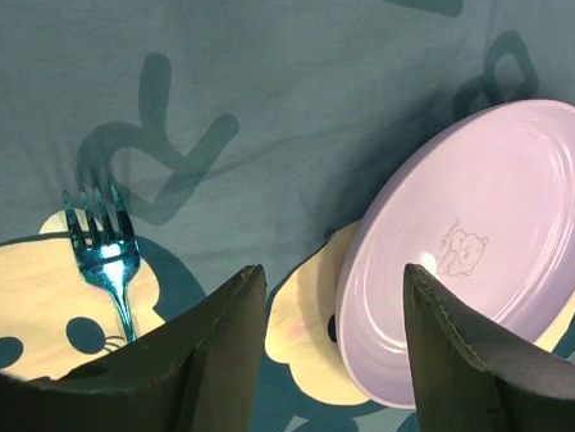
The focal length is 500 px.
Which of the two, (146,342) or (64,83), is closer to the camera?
(146,342)

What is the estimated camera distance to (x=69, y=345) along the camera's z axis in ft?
0.72

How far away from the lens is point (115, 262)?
20.9cm

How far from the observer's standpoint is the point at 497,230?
0.30 meters

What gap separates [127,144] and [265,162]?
5.7 cm

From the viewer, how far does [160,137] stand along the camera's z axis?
0.20 m

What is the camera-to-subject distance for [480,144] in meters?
0.26

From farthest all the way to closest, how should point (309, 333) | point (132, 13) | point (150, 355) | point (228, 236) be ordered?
1. point (309, 333)
2. point (228, 236)
3. point (132, 13)
4. point (150, 355)

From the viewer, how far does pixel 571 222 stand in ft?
1.02

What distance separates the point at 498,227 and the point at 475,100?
89 mm

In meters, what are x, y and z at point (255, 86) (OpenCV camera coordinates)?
(-0.013, -0.052, 0.203)

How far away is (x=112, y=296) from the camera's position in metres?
0.22

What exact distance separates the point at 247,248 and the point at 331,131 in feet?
0.21

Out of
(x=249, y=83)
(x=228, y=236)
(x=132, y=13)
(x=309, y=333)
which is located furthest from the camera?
(x=309, y=333)

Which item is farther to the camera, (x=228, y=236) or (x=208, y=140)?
(x=228, y=236)

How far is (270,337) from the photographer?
0.26 meters

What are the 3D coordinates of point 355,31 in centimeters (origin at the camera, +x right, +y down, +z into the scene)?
(2.9, -7.8, 20.9)

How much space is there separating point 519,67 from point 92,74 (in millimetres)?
205

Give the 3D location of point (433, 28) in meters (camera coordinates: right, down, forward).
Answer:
(0.066, -0.085, 0.222)

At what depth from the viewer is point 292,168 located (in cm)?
22.6

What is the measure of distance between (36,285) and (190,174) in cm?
7.3

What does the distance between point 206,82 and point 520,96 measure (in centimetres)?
17.2

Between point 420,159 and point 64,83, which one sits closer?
point 64,83
